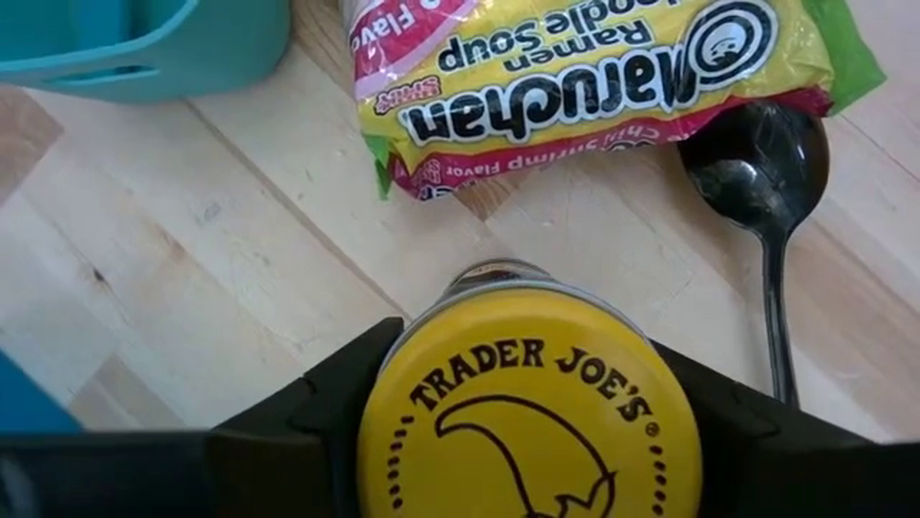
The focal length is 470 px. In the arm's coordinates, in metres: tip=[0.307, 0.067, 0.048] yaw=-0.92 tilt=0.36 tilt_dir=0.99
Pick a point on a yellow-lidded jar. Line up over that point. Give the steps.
Yellow-lidded jar: pixel (528, 400)
Going straight down, the gripper lands at: (505, 340)
Error right in the image ≈ 0.004 m
Error up in the image ≈ 0.001 m
Image right, in the arm's axes = (cos(yaw), sin(yaw)) = (cos(-0.92), sin(-0.92)) = (0.606, -0.796)
Image up, in the arm's axes = (-sin(yaw), cos(yaw)) = (0.796, 0.606)
Move = error right × image right + error up × image up = 0.004 × (0.606, -0.796) + 0.001 × (0.796, 0.606) = (0.003, -0.003) m
Goal = tip + move = (0.307, 0.067) + (0.003, -0.003) = (0.310, 0.064) m
Distance to move = √(0.003² + (-0.003)²) = 0.004 m
Already lined up (within 0.02 m)? 0.004 < 0.02, so yes
